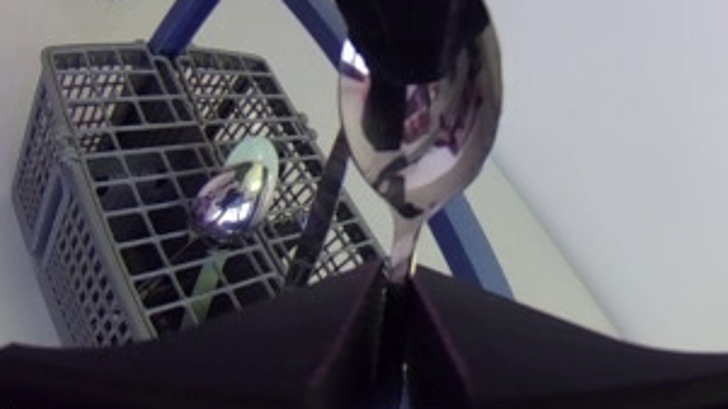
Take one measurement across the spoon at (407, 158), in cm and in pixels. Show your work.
Actual span ≈ 2.1 cm
Edge pixels: (355, 165), (490, 149)
Span in pixels = √((490 - 355)² + (165 - 149)²) = 136 px
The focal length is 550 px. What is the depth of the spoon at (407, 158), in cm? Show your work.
Depth = focal length × actual span / span in pixels = 550 × 2.1 / 136 = 8.5 cm
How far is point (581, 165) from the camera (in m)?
0.719
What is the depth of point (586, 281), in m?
0.724
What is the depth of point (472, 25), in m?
0.083
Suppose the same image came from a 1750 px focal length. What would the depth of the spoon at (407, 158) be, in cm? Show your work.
Depth = focal length × actual span / span in pixels = 1750 × 2.1 / 136 = 27.0 cm
